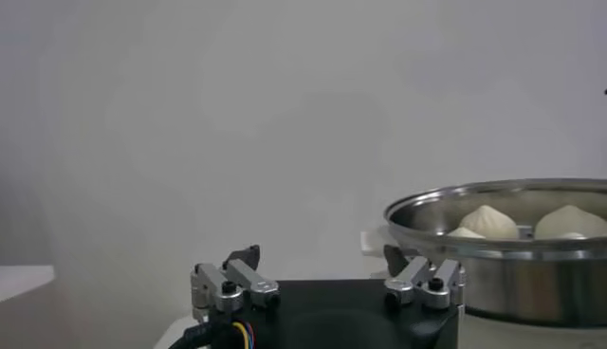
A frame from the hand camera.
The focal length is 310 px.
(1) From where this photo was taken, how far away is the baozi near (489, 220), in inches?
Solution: 15 in
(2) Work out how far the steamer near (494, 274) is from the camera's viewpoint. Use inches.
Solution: 10 in
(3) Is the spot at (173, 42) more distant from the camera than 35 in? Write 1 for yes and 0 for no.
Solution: 0
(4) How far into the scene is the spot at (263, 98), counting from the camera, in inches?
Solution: 25 in
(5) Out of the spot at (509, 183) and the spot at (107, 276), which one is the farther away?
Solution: the spot at (107, 276)
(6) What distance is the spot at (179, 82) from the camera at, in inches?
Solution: 25 in
